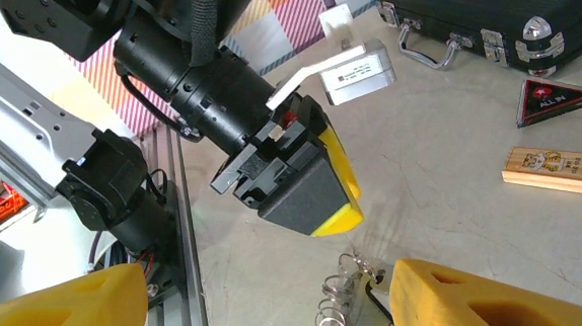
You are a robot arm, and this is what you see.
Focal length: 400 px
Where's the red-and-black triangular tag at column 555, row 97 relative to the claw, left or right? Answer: That's right.
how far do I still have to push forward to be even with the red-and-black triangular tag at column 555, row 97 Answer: Roughly 10.4 in ahead of the tips.
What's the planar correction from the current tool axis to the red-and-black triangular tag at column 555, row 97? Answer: Shift 10.2 in to the right and 2.1 in down.
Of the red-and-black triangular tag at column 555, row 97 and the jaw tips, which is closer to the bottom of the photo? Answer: The jaw tips are nearer the bottom of the photo than the red-and-black triangular tag at column 555, row 97.
